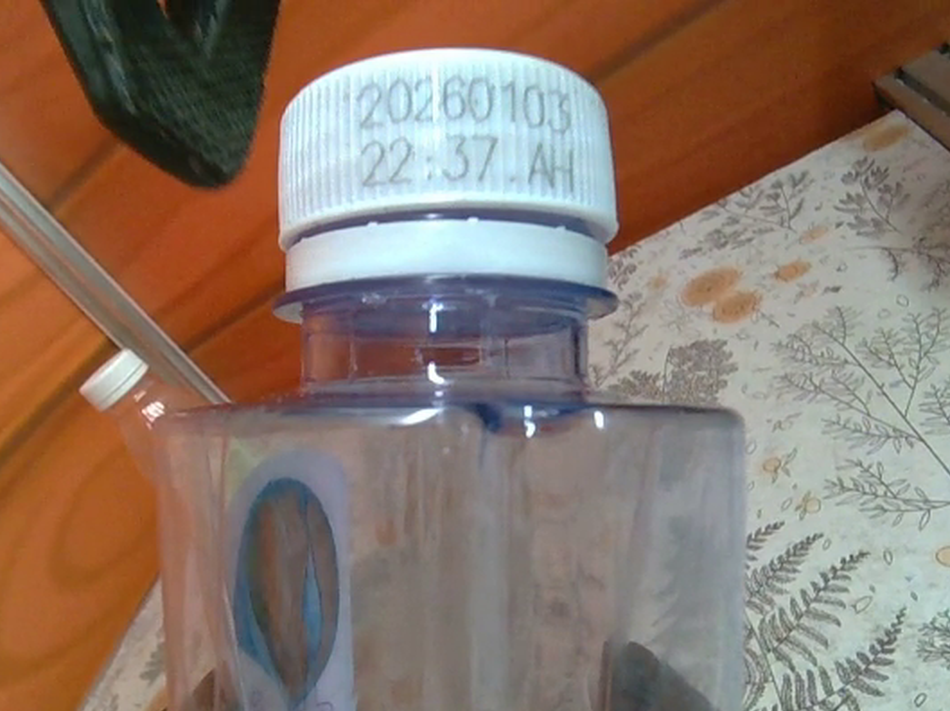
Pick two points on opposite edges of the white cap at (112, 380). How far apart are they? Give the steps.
True span ≈ 3.9 cm
Endpoints: (90, 403), (137, 356)
Span in the image = √((137 − 90)² + (403 − 356)²) = 66 px
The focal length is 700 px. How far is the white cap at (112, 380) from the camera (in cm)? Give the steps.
Distance = focal length × true span / span in the image = 700 × 3.9 / 66 = 41.4 cm
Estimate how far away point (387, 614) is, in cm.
6.1
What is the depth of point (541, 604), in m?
0.062
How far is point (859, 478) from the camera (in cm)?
29.2
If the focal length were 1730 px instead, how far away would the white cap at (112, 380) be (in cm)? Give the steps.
Distance = focal length × true span / span in the image = 1730 × 3.9 / 66 = 102.2 cm
